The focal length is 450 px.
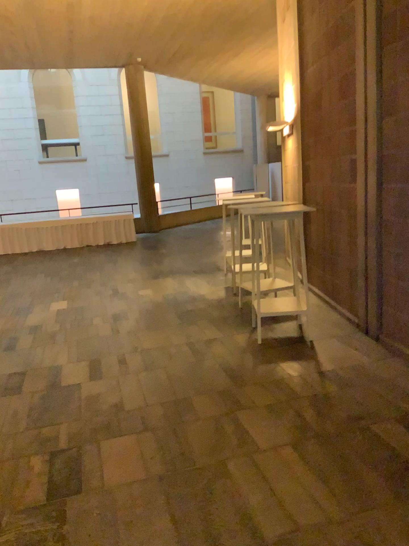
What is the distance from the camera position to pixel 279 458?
2395 millimetres

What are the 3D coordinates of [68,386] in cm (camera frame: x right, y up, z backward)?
(-103, -91, -345)

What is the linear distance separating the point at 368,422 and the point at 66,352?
8.85ft

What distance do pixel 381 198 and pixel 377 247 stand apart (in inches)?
16.1

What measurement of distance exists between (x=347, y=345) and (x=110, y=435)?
2126mm

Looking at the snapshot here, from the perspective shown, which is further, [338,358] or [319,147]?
[319,147]

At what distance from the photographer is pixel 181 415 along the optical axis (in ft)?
9.54

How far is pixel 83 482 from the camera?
7.64ft

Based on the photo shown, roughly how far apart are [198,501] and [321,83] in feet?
13.7

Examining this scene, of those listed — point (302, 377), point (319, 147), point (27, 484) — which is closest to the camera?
point (27, 484)

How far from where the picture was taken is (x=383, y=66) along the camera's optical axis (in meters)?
3.40

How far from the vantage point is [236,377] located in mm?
3400

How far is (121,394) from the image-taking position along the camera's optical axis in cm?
325

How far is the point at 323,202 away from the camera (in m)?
4.86

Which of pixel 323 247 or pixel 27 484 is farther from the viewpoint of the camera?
pixel 323 247

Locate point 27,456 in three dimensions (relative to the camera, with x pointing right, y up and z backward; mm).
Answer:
(-1004, -1080, -2580)

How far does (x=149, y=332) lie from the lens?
456 cm

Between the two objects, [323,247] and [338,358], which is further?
[323,247]

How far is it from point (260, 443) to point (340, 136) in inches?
119

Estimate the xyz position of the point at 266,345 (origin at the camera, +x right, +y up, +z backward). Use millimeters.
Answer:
(552, -691, -3980)

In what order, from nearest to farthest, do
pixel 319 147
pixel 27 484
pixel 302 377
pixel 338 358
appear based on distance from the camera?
pixel 27 484 < pixel 302 377 < pixel 338 358 < pixel 319 147

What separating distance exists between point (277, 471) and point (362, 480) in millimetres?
409

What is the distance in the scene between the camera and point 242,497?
2.13 metres
